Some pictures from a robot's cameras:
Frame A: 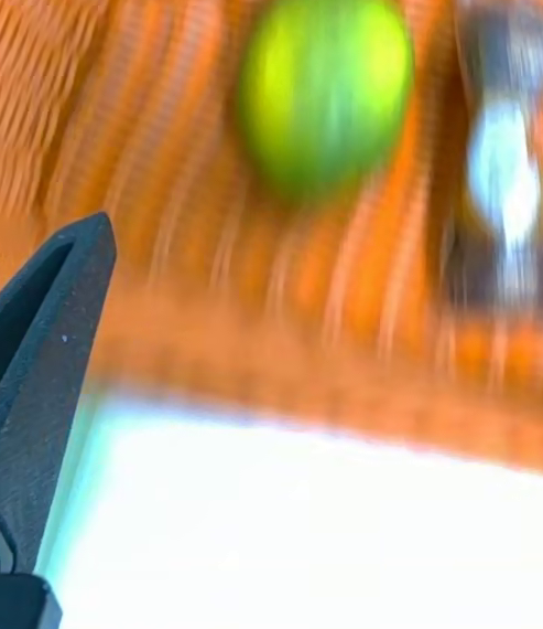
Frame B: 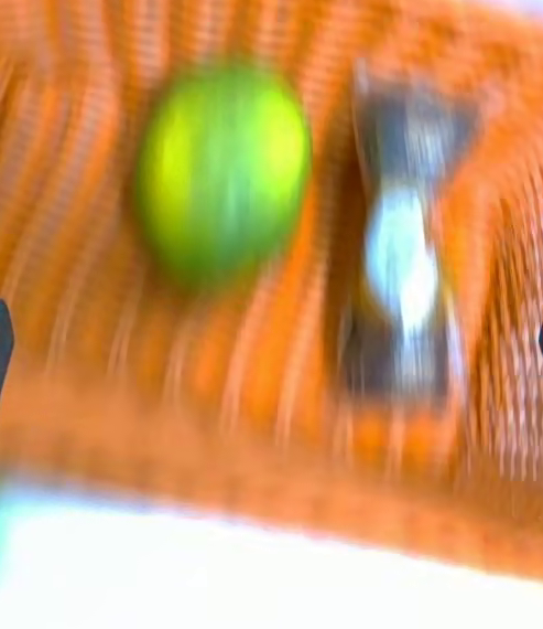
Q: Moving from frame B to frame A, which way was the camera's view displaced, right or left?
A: left
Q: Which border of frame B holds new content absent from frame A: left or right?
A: right
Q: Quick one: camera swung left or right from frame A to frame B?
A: right
